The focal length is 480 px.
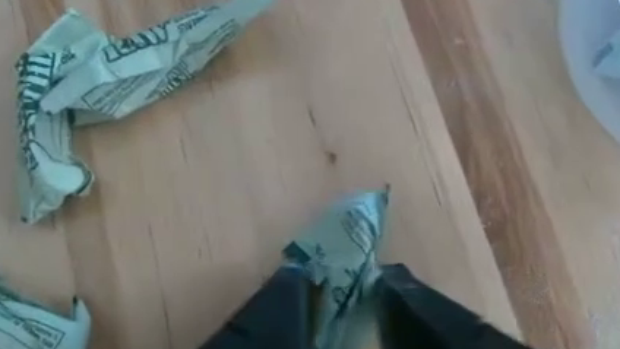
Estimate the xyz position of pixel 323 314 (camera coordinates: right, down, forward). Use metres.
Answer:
(0.003, 0.029, 0.097)

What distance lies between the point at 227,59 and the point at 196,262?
53 mm

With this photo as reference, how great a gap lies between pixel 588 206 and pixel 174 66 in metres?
0.109

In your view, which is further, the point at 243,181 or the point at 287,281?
the point at 243,181

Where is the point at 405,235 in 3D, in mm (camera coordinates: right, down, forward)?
(23, 15, 115)

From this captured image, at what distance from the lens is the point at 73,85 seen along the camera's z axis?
0.110 m

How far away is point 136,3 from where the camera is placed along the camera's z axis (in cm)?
12.9

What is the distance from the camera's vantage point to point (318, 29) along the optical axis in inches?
5.11

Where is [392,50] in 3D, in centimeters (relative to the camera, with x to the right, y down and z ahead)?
(2.2, -3.3, 12.9)

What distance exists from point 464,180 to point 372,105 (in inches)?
1.18

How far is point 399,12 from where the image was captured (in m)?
0.133

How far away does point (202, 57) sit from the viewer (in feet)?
0.396

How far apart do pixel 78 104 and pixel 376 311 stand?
8.3 centimetres

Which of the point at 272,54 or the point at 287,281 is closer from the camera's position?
the point at 287,281

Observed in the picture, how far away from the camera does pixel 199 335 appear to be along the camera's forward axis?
106 mm

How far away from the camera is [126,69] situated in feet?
0.373

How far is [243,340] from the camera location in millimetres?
68

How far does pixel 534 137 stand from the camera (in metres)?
0.124

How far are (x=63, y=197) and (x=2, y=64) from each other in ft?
0.139

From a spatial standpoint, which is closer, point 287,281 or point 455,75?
point 287,281

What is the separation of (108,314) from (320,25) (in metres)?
0.091
